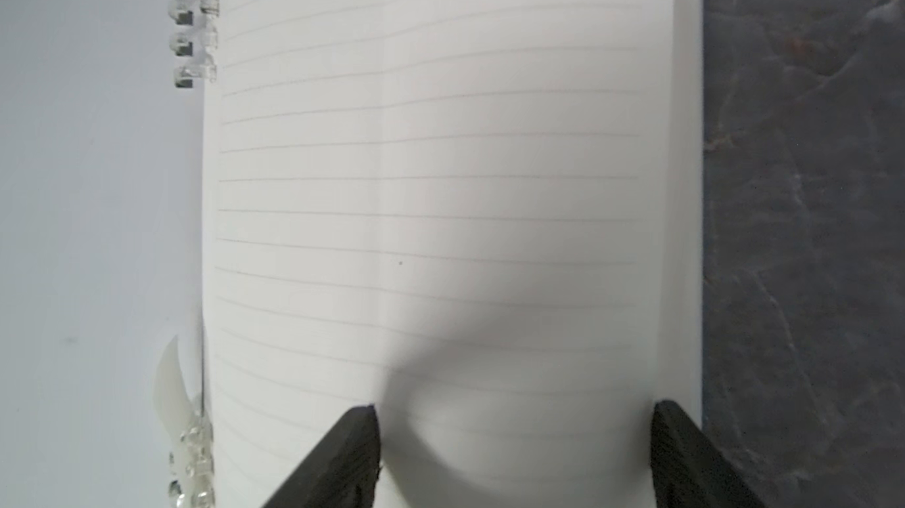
Question: What is the current distance between the fingertips and the thin white page at (45, 132)? Reply in plain English.
Answer: 16.7 cm, roughly.

Question: does the gripper need to shift right to line up with the notebook at (400, 220)
True or false?
Answer: false

Question: What's the approach-axis offset to the notebook at (400, 220) from the fingertips? Reply in plain English.
Answer: 3.0 cm along the approach axis.

